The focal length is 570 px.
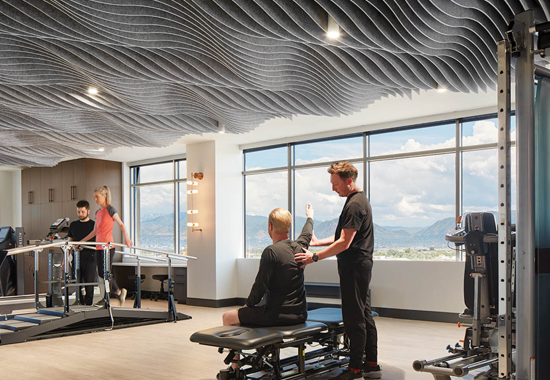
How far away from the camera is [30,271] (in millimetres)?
12792

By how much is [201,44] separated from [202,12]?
70cm

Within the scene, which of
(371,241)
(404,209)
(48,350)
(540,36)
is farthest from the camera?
(404,209)

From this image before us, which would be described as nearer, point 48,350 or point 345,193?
point 345,193

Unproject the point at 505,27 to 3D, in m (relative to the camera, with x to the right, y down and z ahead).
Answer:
(1.92, -1.36, 4.90)

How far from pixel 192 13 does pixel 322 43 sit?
1.18 metres

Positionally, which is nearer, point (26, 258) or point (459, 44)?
point (459, 44)

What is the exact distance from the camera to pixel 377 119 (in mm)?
8954

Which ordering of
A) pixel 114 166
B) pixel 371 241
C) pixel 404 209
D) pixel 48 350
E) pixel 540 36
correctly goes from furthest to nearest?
pixel 114 166, pixel 404 209, pixel 48 350, pixel 371 241, pixel 540 36

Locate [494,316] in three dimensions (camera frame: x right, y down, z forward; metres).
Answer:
(1.70, 0.98, 4.42)

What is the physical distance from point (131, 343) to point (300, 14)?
4.31 meters

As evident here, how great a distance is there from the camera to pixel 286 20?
4556 millimetres

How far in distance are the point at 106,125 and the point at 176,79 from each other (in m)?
2.66

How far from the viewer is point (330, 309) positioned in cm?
541

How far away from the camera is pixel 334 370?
512 cm

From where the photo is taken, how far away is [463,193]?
8.62 m

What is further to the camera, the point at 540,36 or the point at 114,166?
the point at 114,166

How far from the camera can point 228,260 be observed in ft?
35.1

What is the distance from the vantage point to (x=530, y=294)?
3025 millimetres

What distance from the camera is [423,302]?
8.57 metres

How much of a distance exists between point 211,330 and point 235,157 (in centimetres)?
700

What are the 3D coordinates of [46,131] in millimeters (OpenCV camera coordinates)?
(-3575, -909, 8777)

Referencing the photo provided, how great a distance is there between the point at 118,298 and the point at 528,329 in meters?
6.44
